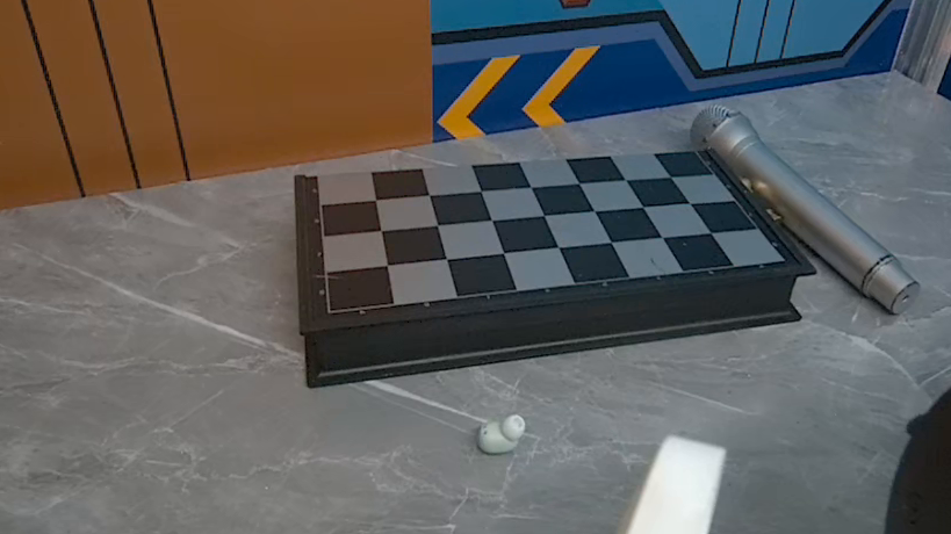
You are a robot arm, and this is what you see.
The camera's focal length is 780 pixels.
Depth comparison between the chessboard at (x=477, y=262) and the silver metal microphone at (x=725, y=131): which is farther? silver metal microphone
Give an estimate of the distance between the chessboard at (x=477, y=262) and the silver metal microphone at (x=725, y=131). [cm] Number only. 27.0
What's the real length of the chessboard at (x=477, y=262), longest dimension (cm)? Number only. 31.6
